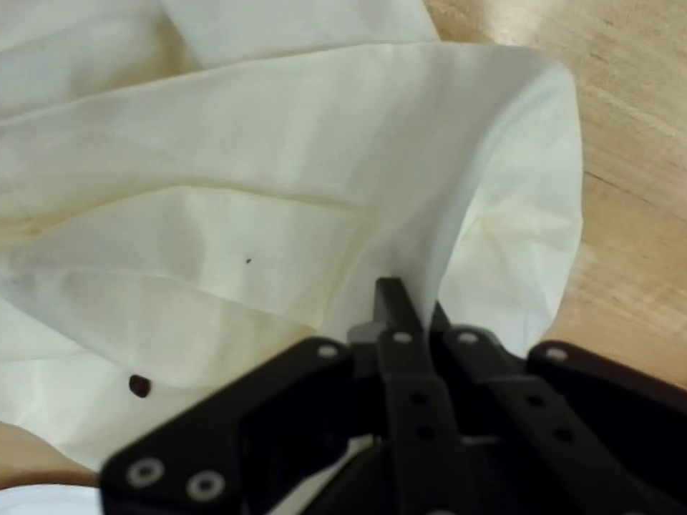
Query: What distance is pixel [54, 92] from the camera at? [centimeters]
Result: About 20 centimeters
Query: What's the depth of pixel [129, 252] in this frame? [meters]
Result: About 0.21 meters
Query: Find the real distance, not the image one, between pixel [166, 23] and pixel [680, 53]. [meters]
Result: About 0.20 meters
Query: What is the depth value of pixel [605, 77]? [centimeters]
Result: About 22 centimeters
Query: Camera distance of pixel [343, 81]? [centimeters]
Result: About 19 centimeters
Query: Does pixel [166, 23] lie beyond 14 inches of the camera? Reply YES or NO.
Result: NO
